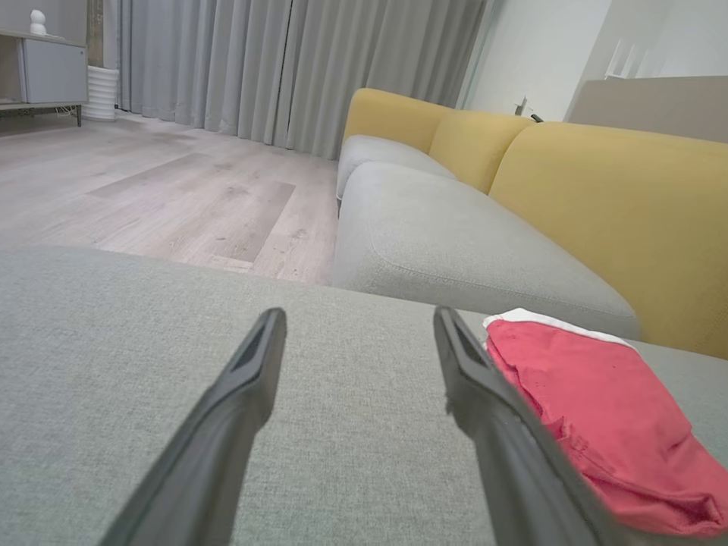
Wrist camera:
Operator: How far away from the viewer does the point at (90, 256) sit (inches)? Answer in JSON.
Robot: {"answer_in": 14}
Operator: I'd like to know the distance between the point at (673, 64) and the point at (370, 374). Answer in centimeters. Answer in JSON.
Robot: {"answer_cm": 200}
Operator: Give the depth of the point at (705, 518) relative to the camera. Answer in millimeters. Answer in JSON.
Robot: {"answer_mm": 183}
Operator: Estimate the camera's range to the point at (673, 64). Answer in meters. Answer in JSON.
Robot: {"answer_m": 1.51}
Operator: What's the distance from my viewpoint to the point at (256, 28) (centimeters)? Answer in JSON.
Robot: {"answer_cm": 313}
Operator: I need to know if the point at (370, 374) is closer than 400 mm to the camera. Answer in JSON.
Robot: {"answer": true}
